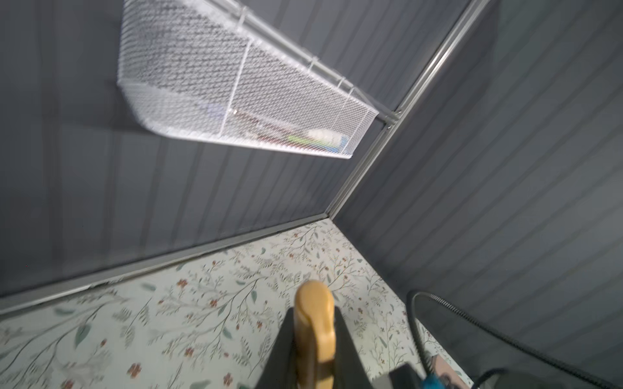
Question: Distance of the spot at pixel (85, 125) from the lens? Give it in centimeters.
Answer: 26.4 cm

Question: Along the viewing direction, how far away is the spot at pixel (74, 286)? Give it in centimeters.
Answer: 37.1 cm

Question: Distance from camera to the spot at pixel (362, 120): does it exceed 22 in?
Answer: Nope

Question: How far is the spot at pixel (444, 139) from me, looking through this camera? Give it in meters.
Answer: 0.720 m

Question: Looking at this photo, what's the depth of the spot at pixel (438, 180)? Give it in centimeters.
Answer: 74.1 cm

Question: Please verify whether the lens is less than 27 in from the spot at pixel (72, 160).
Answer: Yep

